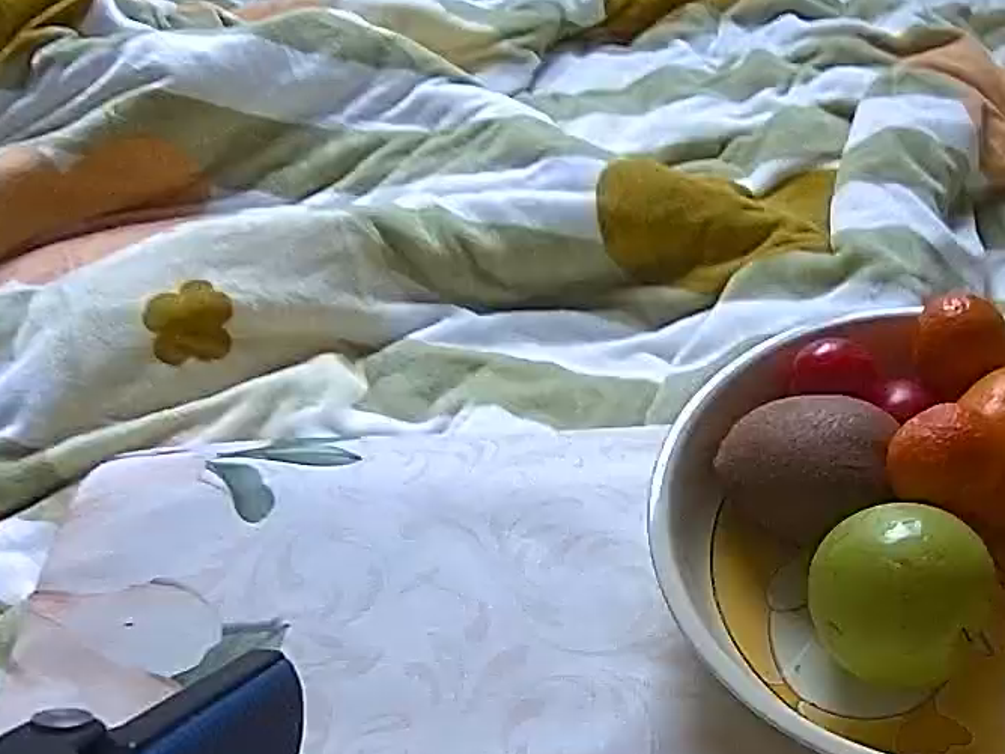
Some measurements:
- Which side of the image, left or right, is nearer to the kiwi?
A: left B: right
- B
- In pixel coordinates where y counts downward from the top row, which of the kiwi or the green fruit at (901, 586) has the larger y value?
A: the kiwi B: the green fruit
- B
